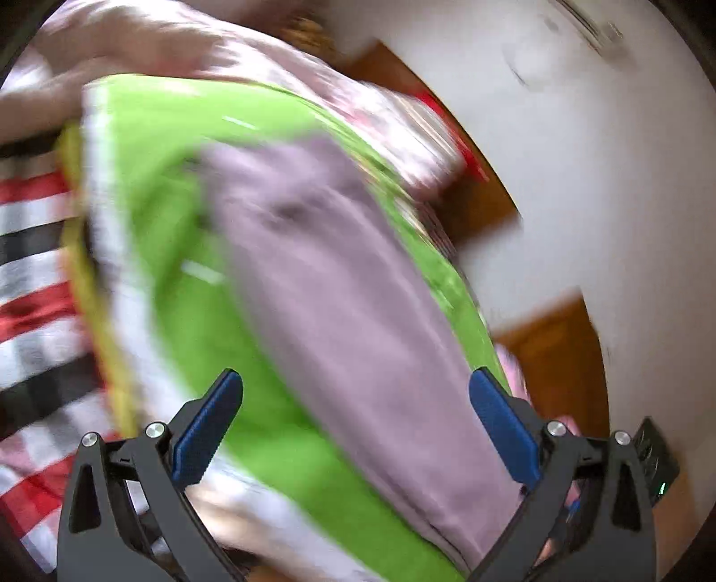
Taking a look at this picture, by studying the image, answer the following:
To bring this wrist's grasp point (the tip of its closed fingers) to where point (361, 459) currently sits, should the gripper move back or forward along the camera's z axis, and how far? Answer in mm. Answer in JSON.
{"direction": "forward", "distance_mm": 29}

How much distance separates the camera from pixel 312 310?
0.186m

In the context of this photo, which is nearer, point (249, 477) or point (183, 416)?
point (183, 416)

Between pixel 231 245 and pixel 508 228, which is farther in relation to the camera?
pixel 508 228

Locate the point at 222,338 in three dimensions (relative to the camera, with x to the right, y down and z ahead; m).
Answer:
(-0.079, 0.025, 0.148)

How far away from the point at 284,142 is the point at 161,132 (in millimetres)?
121

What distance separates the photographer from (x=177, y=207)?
0.478 feet

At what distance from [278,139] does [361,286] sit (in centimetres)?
16.6

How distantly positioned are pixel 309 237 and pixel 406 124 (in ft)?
3.839

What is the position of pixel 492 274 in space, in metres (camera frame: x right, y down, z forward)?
(0.832, -0.126, 1.548)

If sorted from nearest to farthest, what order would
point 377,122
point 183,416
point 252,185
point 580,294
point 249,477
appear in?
point 183,416 < point 249,477 < point 252,185 < point 377,122 < point 580,294

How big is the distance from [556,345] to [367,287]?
1.675 meters

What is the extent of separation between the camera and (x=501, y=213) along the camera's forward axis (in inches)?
54.32

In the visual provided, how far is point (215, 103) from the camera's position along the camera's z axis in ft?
0.676

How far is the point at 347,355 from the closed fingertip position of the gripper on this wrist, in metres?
0.061

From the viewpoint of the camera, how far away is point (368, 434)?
17.1 centimetres

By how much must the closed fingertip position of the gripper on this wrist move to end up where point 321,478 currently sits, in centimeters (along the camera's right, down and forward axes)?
(-2.0, 7.2, 0.3)

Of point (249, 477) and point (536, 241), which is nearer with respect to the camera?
point (249, 477)

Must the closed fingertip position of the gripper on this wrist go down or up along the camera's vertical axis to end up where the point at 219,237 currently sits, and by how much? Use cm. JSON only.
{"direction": "up", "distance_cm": 7.2}

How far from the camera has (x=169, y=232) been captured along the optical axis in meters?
0.140

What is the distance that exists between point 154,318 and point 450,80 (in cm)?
185.7

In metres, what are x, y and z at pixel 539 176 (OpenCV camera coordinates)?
(1.050, -0.683, 1.233)

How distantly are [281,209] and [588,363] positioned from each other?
6.457 feet

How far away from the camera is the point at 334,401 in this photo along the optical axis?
167 millimetres

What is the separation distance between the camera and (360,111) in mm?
1018

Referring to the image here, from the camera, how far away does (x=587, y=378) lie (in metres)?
1.298

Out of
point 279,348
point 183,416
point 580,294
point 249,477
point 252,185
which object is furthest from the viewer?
point 580,294
